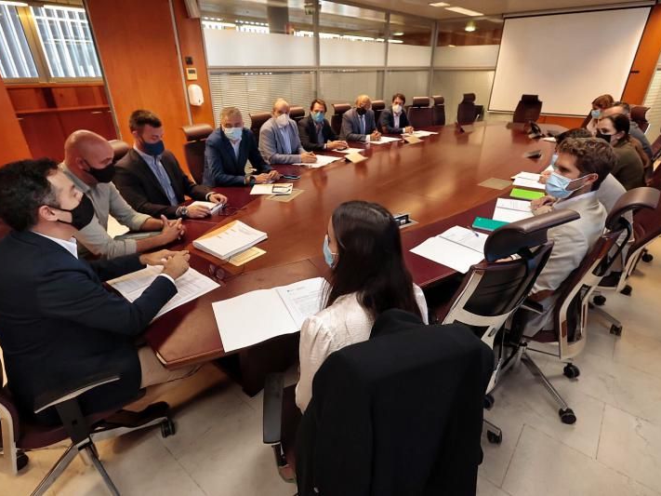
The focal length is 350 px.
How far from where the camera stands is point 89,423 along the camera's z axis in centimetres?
125

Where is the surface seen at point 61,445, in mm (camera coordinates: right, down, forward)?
(-1068, 783, 1409)

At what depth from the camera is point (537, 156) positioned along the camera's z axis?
363 centimetres

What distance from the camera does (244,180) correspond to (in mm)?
2713

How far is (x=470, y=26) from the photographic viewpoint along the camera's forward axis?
25.8ft

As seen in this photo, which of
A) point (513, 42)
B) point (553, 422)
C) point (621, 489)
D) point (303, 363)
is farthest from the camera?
point (513, 42)

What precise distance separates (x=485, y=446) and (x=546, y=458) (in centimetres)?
26

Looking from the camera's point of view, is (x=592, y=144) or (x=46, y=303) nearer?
(x=46, y=303)

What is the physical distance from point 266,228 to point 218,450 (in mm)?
1107

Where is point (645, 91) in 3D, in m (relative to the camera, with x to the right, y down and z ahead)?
(5.47, -2.71, 6.15)

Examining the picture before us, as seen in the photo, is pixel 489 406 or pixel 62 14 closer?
pixel 489 406

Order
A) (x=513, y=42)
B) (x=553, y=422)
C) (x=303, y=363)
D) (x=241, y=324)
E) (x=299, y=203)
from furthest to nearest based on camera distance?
(x=513, y=42) → (x=299, y=203) → (x=553, y=422) → (x=241, y=324) → (x=303, y=363)

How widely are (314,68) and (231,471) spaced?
5.96 metres

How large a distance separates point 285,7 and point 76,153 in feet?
15.4

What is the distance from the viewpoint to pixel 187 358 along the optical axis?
3.62 ft

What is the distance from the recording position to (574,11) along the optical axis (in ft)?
21.1

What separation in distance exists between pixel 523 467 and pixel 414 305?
116 centimetres

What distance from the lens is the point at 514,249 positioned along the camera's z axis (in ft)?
3.57

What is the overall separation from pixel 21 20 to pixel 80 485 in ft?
17.8

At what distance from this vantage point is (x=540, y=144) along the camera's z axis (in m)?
4.28

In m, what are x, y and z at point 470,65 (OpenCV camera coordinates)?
(3.18, -4.13, 8.04)

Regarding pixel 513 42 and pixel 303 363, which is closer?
pixel 303 363

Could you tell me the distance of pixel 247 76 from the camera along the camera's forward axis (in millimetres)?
5118
